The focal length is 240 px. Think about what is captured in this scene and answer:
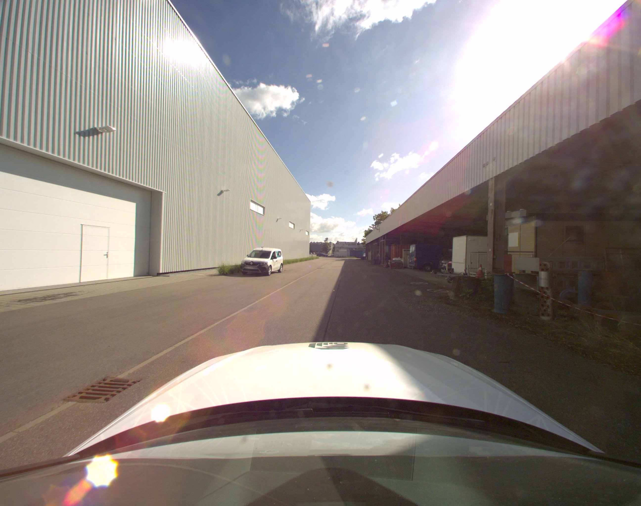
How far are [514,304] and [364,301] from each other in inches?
165

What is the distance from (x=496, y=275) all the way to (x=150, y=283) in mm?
12516

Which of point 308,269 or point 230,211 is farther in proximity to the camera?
point 308,269

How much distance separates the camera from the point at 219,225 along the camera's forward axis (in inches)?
721

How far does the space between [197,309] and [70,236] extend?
6.98 m

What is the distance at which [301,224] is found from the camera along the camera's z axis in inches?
1958

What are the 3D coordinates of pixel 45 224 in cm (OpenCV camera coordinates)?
(-968, -91, 831)

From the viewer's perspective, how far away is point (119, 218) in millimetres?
10967

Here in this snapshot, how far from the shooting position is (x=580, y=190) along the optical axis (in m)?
12.6

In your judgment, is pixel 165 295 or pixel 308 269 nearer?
pixel 165 295

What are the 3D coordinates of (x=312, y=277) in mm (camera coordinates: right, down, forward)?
(-812, 1637, 15175)

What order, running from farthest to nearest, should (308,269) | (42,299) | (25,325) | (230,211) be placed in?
(308,269) > (230,211) > (42,299) > (25,325)

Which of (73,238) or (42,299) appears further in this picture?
(73,238)

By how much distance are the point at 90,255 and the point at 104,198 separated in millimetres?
2456

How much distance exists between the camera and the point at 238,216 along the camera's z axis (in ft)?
70.0

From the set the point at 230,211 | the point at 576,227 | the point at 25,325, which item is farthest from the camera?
the point at 230,211

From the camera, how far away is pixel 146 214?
12.4m

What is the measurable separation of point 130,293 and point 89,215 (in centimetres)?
444

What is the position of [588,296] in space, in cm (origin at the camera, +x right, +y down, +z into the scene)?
(624, 105, 568)

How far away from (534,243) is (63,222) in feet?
55.8

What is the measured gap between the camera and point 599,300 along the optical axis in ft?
18.1

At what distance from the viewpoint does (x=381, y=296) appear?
27.6 ft

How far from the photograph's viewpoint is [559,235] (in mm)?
8324
